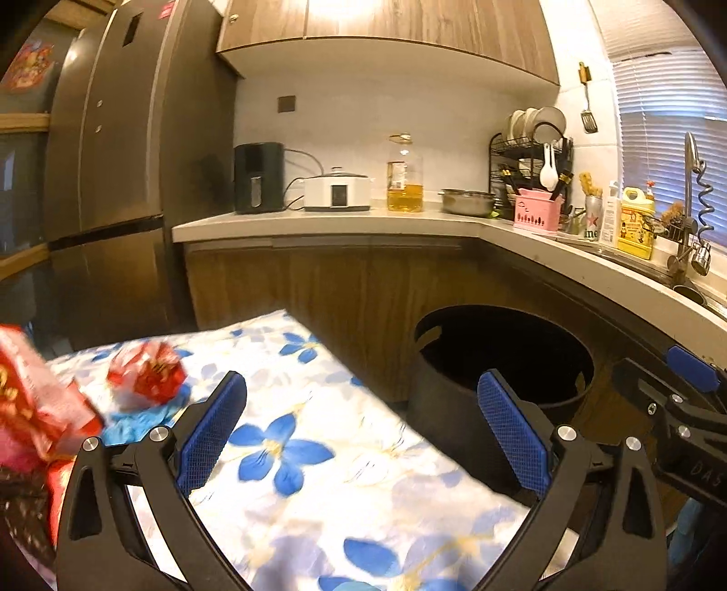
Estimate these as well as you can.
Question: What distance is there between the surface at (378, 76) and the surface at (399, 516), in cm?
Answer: 156.4 cm

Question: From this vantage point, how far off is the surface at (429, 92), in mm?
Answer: 1122 mm

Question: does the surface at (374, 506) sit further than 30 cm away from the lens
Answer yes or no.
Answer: no

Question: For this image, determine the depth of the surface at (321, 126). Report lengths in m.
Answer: 1.158 m

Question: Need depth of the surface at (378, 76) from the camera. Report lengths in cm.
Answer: 108.0 cm

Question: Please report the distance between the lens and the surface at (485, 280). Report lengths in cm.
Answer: 82.7 cm

